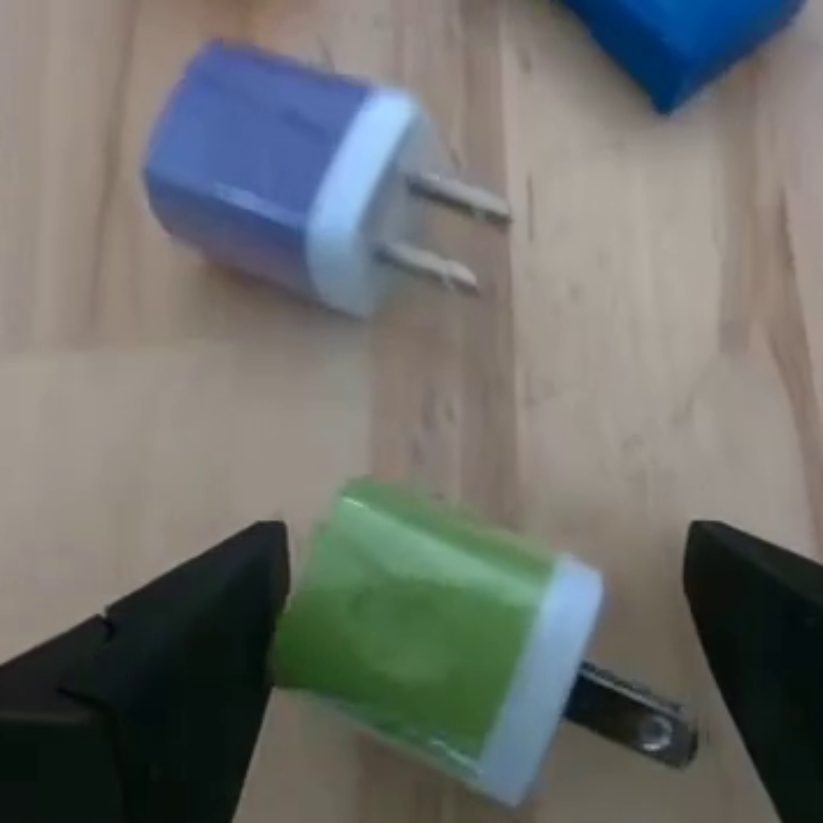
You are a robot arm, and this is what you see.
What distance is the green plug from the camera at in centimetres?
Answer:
Its depth is about 8.2 cm.
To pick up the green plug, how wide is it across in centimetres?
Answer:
roughly 3.2 cm
